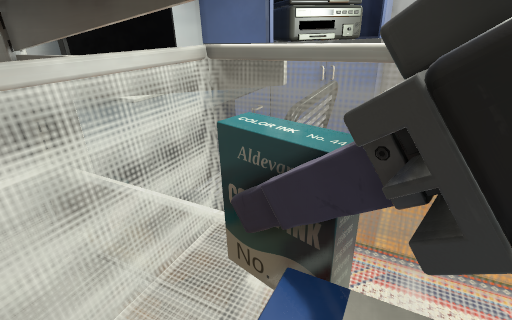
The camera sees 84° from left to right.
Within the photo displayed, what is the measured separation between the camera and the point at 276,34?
189.1 cm

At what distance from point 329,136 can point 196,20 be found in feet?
6.126

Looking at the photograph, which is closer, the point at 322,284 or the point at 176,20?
the point at 322,284

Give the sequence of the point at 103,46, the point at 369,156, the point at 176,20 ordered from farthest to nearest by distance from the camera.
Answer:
the point at 176,20
the point at 103,46
the point at 369,156

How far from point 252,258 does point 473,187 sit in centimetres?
15.9

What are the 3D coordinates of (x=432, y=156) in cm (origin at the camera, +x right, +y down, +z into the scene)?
(3.8, -0.1, 6.2)

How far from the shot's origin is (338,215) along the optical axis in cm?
11.6

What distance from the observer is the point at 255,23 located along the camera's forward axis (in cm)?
163.8

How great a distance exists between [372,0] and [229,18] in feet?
3.967

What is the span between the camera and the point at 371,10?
220.5 cm

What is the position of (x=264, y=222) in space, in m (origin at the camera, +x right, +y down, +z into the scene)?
(0.005, 0.034, 0.156)

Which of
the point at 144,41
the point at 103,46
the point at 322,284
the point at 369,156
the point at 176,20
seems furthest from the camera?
the point at 176,20

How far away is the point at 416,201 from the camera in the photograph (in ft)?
0.299

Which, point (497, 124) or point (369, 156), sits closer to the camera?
point (497, 124)

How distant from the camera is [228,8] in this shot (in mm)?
1678

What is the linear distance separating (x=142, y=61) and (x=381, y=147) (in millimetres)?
165

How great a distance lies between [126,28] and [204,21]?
2.476 ft

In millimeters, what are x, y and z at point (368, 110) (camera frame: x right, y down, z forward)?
(27, -12, 68)

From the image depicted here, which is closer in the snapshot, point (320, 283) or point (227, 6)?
point (320, 283)

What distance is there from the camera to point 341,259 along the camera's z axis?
158 mm

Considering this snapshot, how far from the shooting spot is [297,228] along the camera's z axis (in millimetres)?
157

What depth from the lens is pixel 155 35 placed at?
1.268m

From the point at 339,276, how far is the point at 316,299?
0.057 metres
